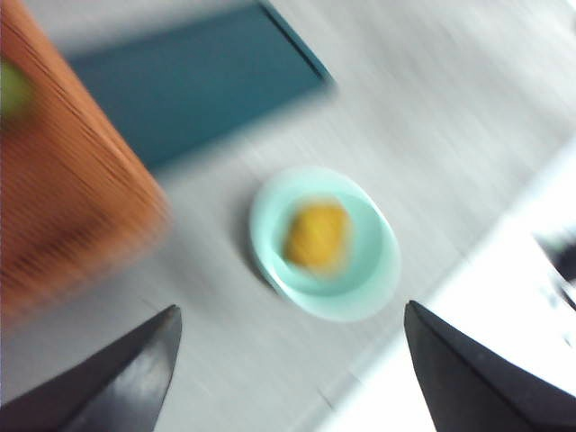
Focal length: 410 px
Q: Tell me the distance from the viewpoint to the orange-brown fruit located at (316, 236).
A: It's 13.2 inches away.
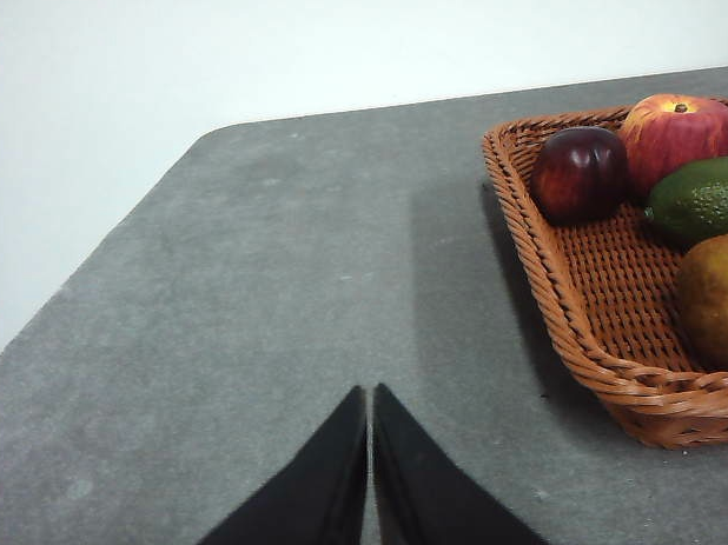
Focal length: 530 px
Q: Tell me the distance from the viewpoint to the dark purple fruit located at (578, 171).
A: It's 13.4 inches away.
